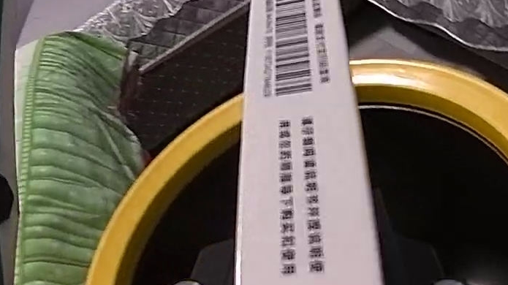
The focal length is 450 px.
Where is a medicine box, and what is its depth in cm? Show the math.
Pixel: (308, 156)
Opposite edges: (239, 167), (368, 172)
Size in pixels = √((368 - 239)² + (172 - 167)²) = 129 px
Actual size ≈ 2.5 cm
Depth = focal length × actual size / size in pixels = 450 × 2.5 / 129 = 8.7 cm
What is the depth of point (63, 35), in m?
0.680
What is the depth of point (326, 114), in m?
0.094
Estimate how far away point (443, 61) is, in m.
1.085
